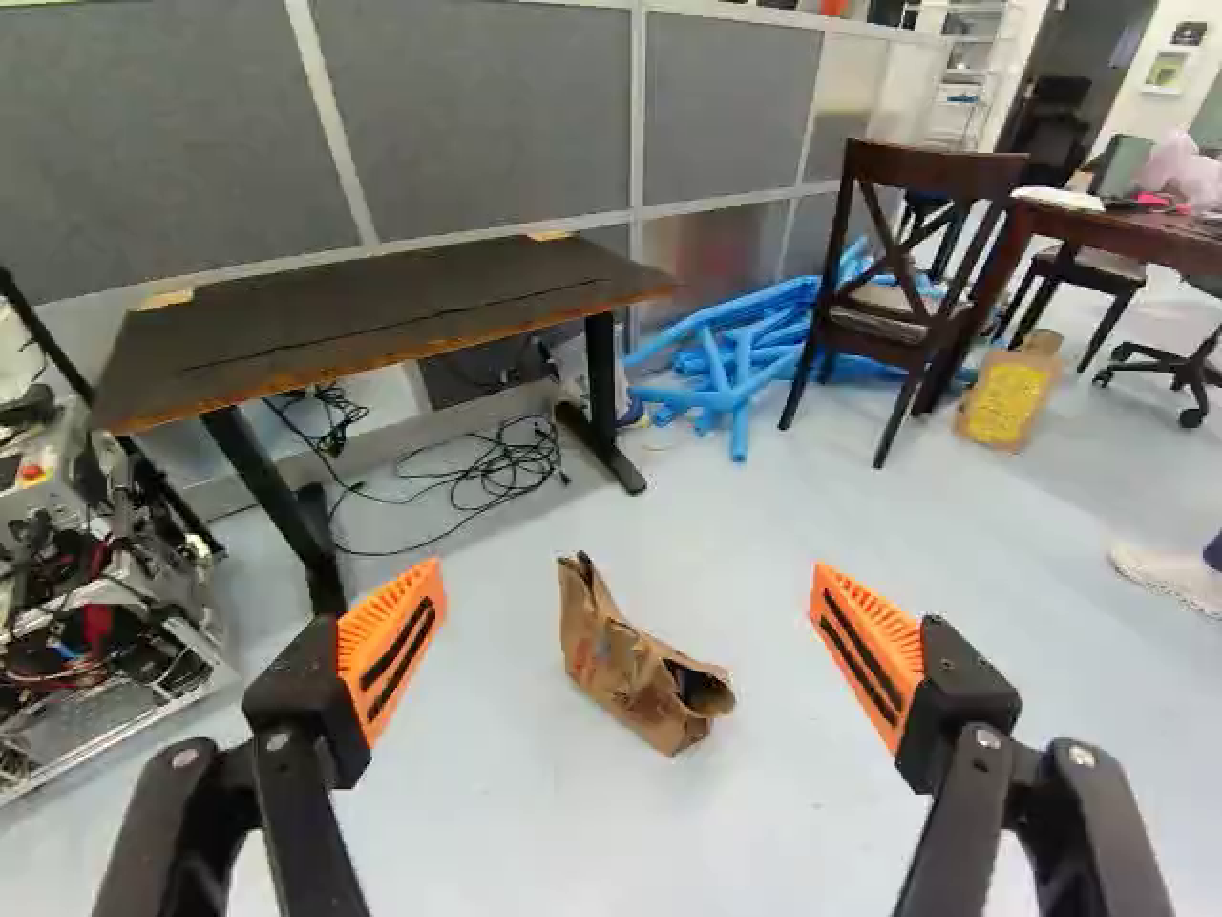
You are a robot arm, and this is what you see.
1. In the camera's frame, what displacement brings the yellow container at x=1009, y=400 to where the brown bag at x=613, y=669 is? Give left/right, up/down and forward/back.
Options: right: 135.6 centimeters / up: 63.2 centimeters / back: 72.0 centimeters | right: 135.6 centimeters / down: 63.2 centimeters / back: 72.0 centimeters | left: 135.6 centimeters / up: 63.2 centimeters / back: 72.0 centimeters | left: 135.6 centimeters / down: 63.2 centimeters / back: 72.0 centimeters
left: 135.6 centimeters / down: 63.2 centimeters / back: 72.0 centimeters
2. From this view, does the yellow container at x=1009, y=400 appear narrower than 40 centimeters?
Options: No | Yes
Yes
